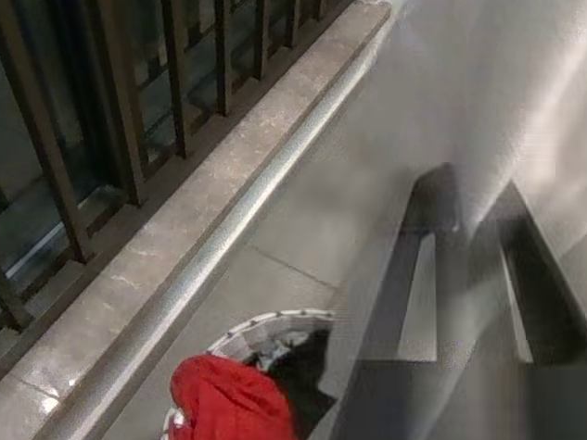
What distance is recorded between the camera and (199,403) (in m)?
0.834

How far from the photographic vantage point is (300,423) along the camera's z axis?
86.7 centimetres

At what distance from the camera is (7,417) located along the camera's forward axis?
0.884 metres

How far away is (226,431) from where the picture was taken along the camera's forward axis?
2.692 ft

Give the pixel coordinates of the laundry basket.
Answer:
(260, 325)

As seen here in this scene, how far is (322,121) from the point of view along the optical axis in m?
1.423

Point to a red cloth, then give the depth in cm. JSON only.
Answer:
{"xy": [226, 432], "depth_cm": 82.0}
